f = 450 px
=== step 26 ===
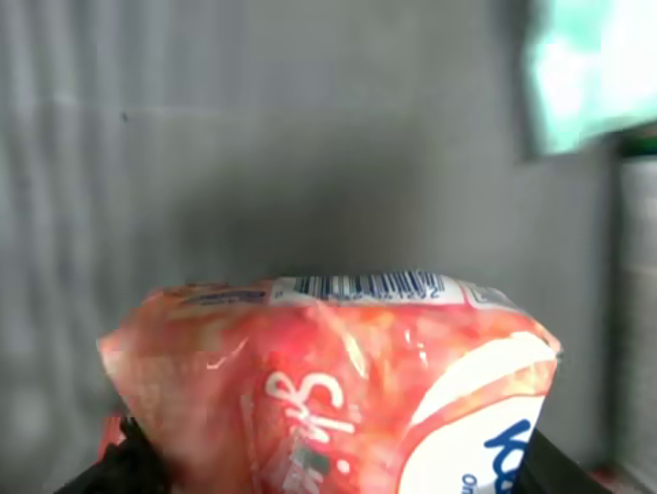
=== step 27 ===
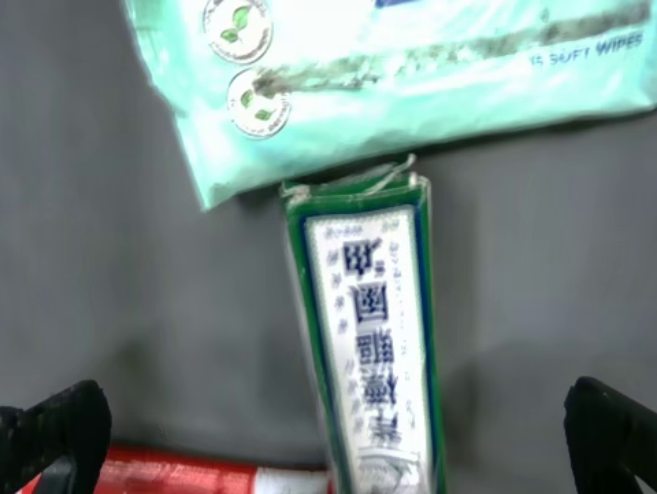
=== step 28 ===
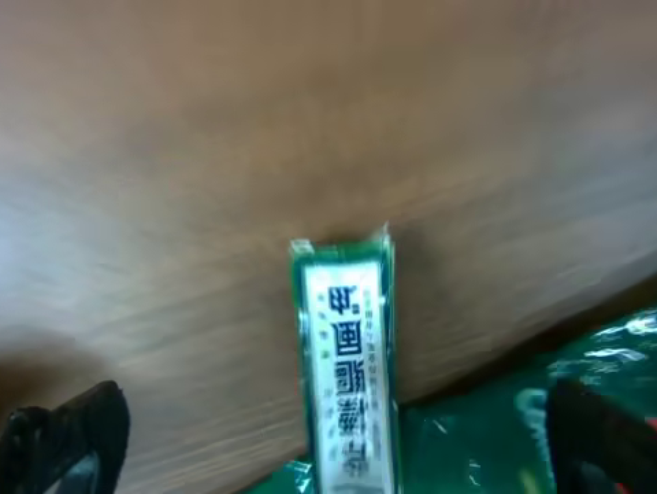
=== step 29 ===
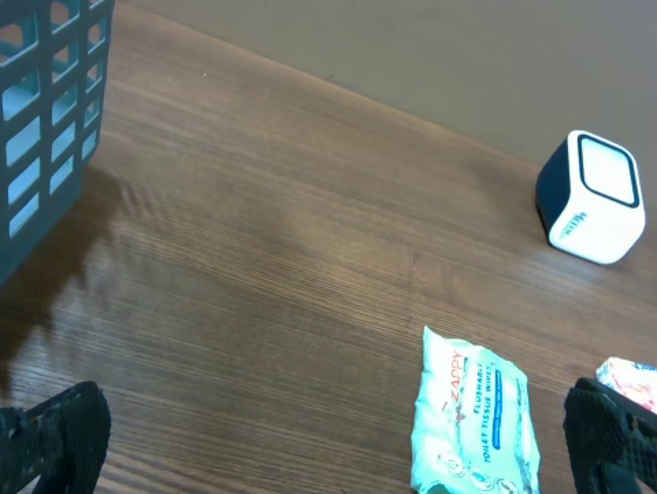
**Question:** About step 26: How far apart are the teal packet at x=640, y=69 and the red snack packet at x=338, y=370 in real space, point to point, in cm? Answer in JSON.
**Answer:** {"value_cm": 7.5}

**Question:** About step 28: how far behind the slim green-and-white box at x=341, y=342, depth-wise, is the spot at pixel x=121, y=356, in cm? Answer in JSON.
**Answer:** {"value_cm": 3.4}

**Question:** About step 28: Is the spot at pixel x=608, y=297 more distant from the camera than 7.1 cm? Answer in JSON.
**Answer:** {"value": true}

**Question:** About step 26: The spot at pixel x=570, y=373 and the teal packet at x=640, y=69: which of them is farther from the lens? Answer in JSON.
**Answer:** {"value": "spot at pixel x=570, y=373"}

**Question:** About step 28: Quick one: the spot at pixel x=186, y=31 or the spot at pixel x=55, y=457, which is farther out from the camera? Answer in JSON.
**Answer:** {"value": "spot at pixel x=186, y=31"}

